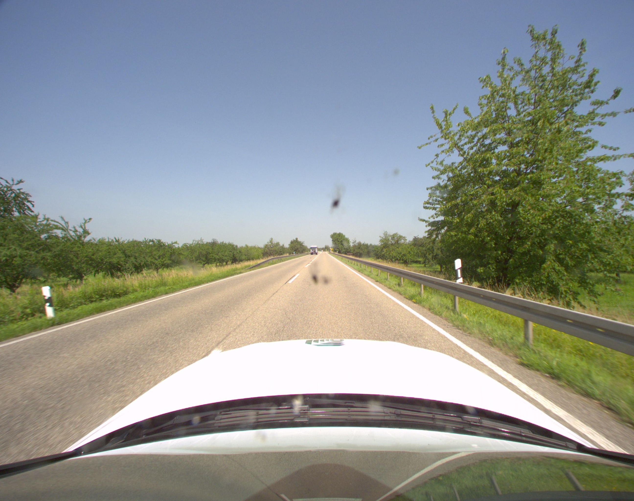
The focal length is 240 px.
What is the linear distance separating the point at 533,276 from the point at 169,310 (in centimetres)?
1112

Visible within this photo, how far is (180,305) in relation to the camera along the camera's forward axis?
6.82 metres

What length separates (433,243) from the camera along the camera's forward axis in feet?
42.8

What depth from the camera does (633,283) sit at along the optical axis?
2350cm

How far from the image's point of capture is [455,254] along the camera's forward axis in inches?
440

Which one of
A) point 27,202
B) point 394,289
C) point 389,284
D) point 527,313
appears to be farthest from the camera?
point 27,202

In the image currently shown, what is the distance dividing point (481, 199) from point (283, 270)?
14473mm

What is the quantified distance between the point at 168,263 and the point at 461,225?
32787 millimetres

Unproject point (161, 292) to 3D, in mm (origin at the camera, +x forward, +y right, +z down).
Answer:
(8830, -5942, 1591)

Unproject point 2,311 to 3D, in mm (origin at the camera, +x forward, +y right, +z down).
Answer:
(5962, -8029, 1551)

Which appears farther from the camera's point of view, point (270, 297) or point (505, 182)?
point (505, 182)

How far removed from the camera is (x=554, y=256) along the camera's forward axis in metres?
8.23

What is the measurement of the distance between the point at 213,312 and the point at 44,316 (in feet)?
15.5

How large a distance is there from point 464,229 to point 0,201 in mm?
42230

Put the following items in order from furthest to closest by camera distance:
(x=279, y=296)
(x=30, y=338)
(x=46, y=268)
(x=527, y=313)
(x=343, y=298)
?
(x=46, y=268), (x=279, y=296), (x=343, y=298), (x=30, y=338), (x=527, y=313)

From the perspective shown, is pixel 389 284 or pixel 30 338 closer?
pixel 30 338

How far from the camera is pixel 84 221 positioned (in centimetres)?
2230

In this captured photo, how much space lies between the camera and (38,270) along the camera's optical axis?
16076 mm

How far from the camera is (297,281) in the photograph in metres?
11.6

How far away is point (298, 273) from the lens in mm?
16072

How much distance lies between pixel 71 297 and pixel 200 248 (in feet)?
119

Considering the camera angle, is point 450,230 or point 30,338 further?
point 450,230

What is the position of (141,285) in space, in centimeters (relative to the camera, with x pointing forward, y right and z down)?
(1074, -816, 162)
